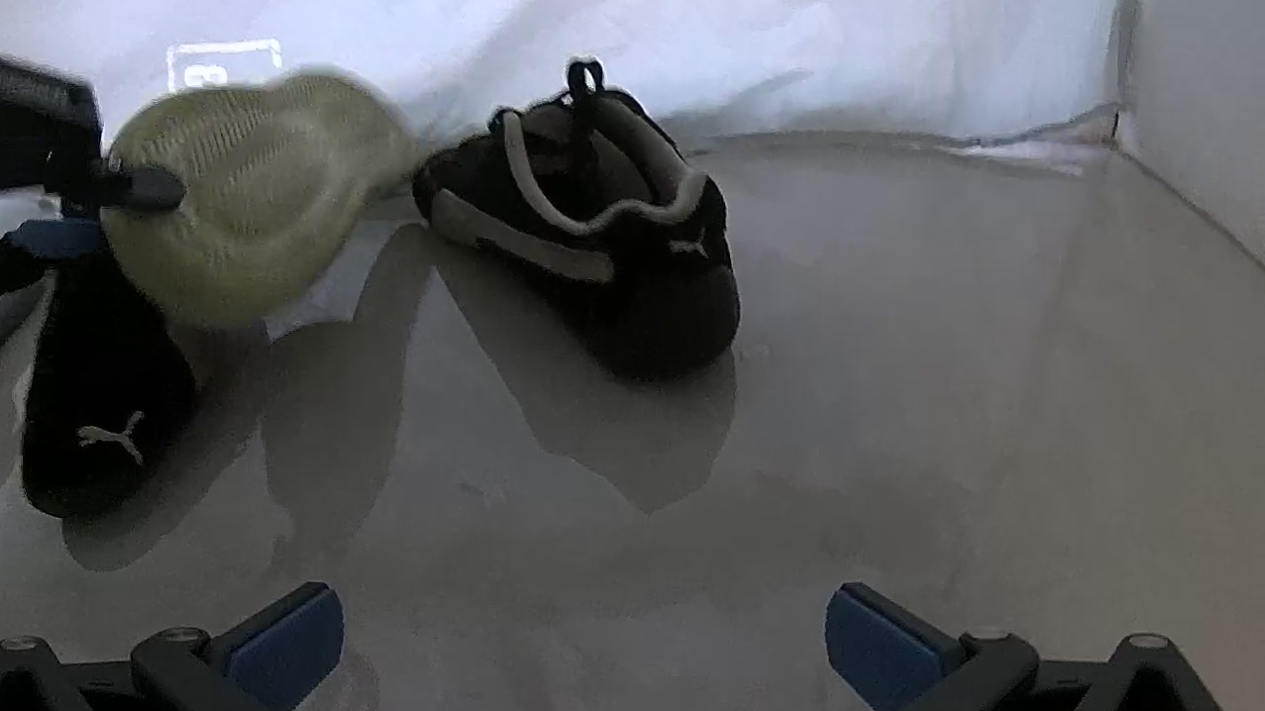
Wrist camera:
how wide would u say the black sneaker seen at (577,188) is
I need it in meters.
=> Close to 0.080 meters.
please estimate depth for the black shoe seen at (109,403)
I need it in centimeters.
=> Its depth is about 28.2 centimeters.
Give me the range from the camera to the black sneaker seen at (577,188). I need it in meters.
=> Close to 0.292 meters.
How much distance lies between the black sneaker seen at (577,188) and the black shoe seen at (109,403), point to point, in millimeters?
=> Roughly 223 millimeters.
